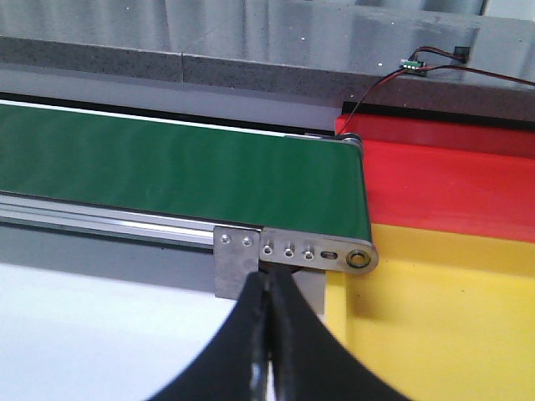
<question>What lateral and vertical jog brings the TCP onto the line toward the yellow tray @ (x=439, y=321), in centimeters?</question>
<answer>Right 12.7cm / down 13.0cm.</answer>
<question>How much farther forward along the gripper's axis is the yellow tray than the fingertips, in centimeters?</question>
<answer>16.0cm.</answer>
